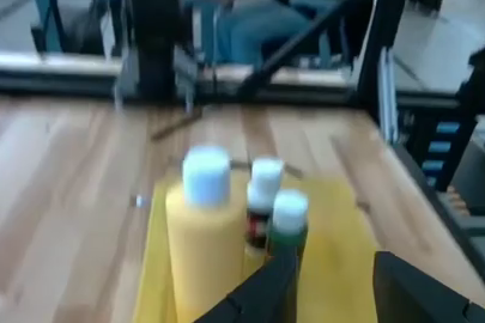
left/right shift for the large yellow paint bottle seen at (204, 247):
7.0 cm to the left
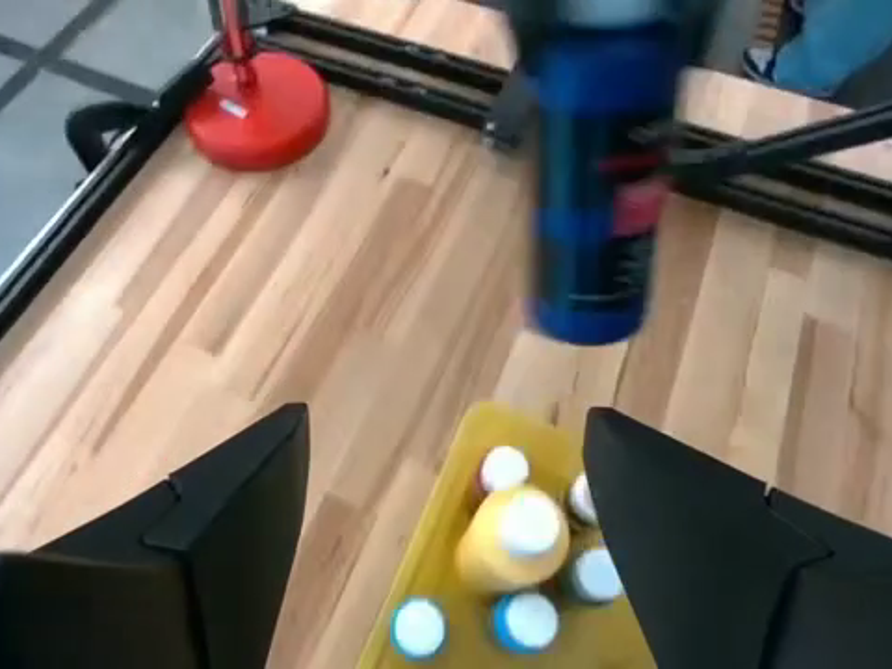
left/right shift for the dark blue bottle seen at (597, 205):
3.3 cm to the right
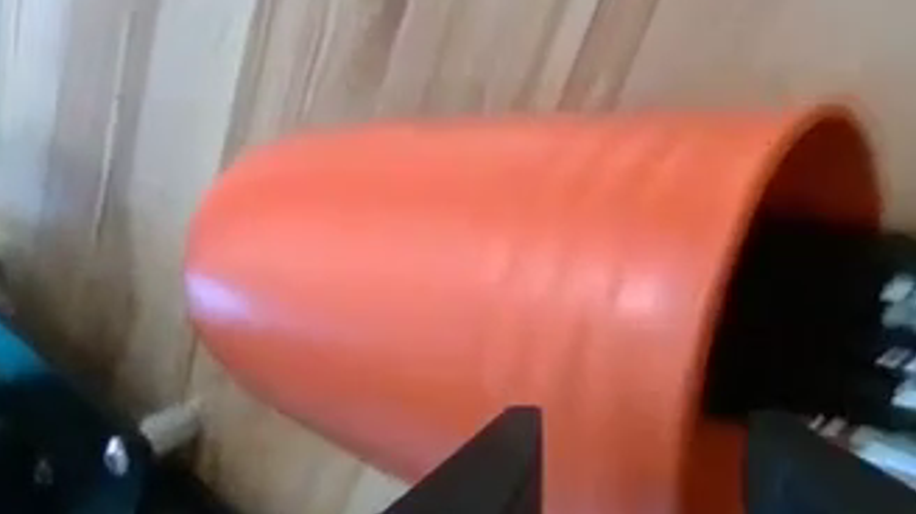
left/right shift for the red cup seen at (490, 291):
1.9 cm to the left
